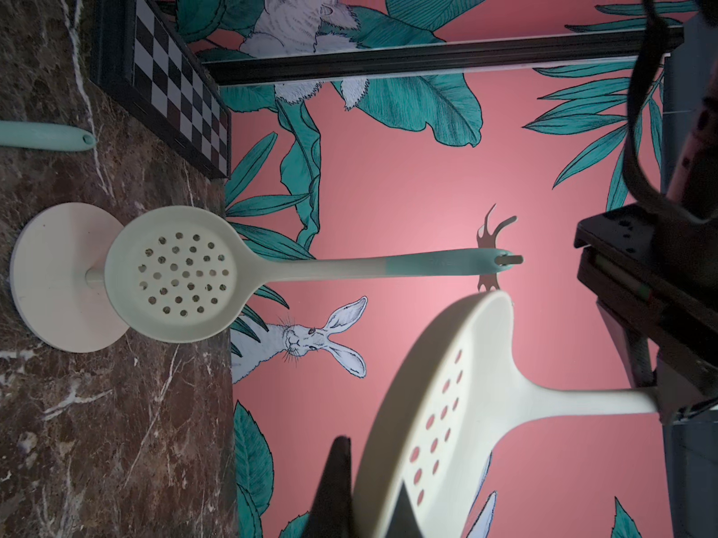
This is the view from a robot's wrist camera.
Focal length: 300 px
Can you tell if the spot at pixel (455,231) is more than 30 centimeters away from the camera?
Yep.
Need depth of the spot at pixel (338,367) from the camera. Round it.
Roughly 66 centimeters.
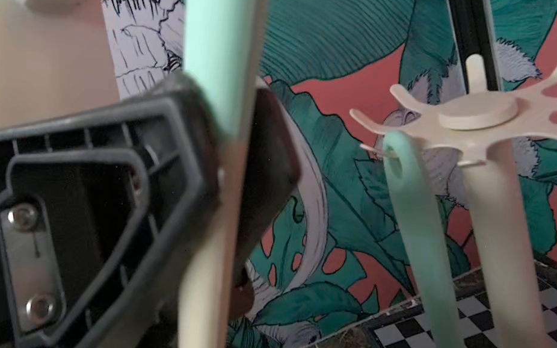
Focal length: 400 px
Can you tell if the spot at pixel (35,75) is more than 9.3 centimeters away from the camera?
Yep.
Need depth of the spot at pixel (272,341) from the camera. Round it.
Roughly 70 centimeters.
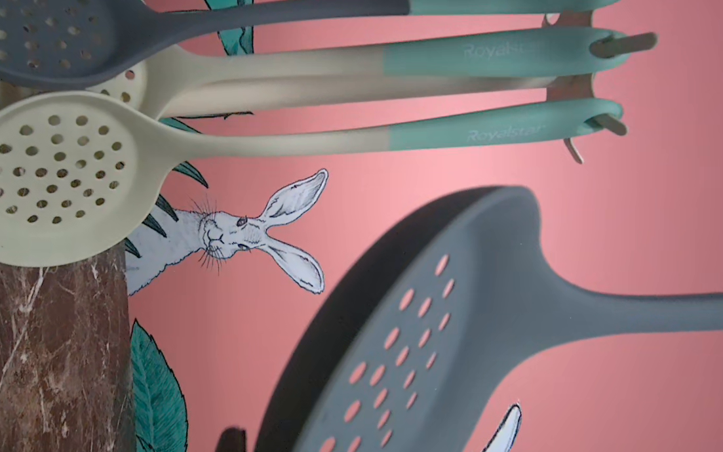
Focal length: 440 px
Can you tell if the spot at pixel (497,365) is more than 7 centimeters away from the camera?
Yep.
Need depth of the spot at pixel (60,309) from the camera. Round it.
Roughly 40 centimeters.
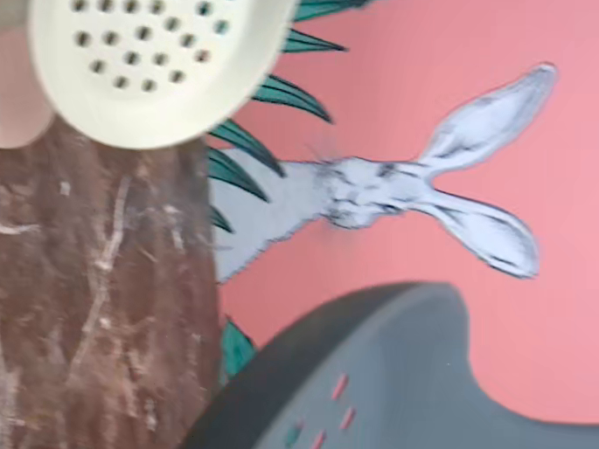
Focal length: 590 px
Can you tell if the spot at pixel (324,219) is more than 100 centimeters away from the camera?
Nope.
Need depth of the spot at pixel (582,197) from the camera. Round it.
Roughly 60 centimeters.
